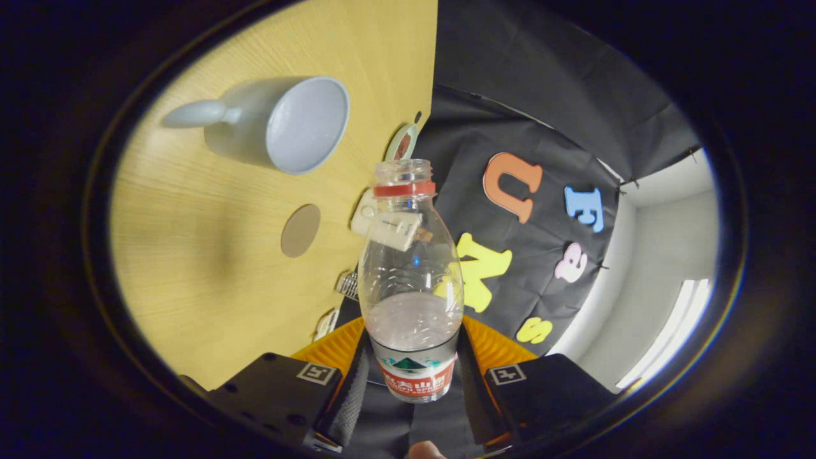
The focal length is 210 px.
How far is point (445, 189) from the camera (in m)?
0.876
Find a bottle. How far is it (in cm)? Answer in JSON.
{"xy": [409, 271], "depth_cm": 10.3}
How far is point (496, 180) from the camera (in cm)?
89.1
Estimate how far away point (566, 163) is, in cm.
89.4
